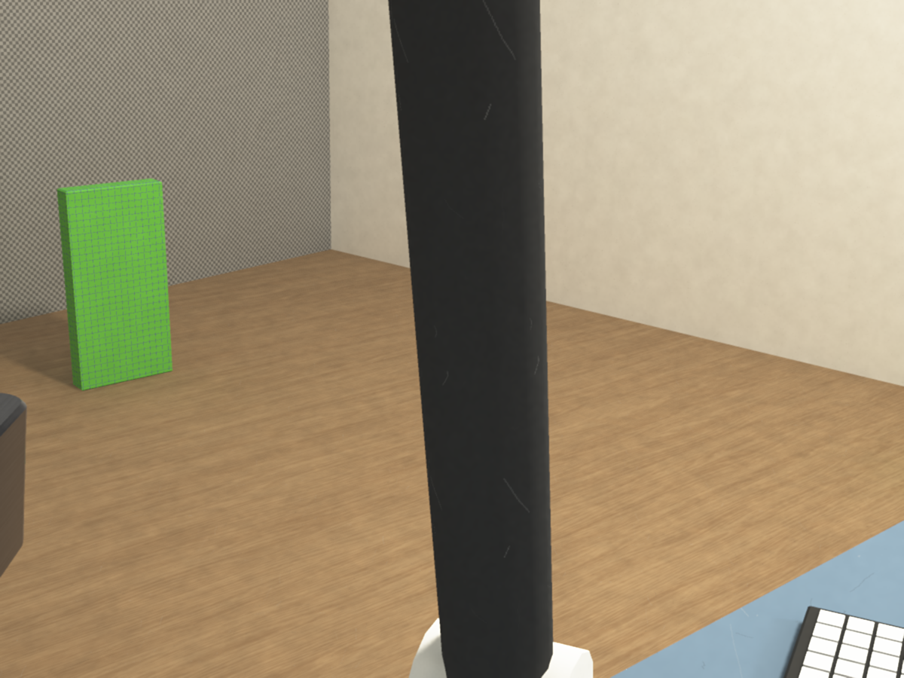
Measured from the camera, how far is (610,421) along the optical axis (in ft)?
10.55

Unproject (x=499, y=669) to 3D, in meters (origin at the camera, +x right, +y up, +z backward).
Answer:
(0.020, -0.138, -0.485)

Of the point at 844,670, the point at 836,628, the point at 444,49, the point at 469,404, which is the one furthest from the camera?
the point at 836,628

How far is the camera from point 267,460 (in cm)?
291.4

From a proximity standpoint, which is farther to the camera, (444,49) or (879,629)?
(879,629)

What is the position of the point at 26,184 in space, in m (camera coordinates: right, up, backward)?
(-1.431, 0.521, -3.906)

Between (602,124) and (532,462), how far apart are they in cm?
370.9

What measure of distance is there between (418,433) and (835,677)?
2.41 m

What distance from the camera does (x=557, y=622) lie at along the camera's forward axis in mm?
2223

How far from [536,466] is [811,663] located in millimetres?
381

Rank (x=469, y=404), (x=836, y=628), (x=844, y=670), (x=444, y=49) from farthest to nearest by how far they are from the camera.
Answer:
(x=836, y=628) > (x=844, y=670) > (x=469, y=404) > (x=444, y=49)

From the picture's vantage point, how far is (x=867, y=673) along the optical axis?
2.397 ft

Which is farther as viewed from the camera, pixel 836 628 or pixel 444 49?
pixel 836 628

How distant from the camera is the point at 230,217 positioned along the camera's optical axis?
4608 millimetres

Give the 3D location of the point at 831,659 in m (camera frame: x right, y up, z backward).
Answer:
(0.241, -0.204, -0.739)

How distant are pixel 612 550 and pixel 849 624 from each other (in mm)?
1747

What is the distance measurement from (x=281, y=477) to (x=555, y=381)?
1.03 meters

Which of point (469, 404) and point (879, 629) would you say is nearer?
point (469, 404)

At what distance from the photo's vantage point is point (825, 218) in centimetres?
358.6

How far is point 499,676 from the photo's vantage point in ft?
1.60

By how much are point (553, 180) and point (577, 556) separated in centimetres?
203.5

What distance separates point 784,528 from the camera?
2.62m

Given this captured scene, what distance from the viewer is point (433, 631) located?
52.5cm
